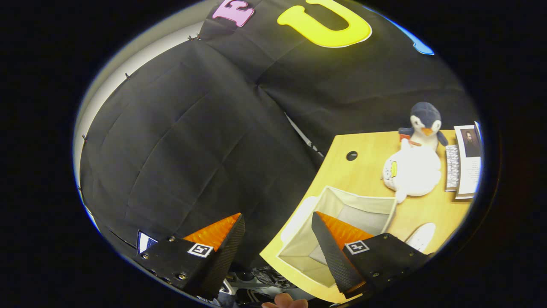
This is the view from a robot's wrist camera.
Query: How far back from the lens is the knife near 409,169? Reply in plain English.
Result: I don't see a knife.
Query: Point to the black cloth wall.
Result: 192,140
